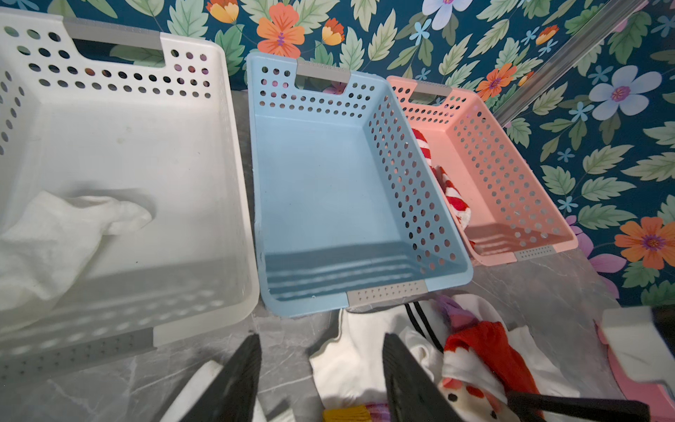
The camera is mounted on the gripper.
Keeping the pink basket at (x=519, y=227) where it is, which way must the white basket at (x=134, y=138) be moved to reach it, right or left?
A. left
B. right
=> B.
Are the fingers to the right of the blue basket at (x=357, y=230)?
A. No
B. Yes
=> A.
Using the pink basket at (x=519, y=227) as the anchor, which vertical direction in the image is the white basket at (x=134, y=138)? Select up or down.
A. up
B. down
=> A.
